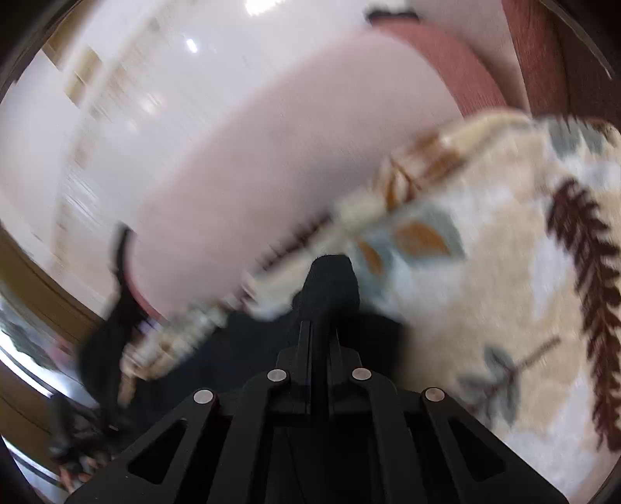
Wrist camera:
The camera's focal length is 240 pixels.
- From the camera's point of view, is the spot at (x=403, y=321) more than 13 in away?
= no
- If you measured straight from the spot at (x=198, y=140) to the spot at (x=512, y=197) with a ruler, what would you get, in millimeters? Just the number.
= 575
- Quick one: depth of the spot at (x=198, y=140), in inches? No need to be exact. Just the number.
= 18
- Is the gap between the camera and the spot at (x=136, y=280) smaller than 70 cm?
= yes
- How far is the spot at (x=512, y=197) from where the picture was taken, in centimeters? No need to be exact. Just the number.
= 14
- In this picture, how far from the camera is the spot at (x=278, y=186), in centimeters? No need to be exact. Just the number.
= 26
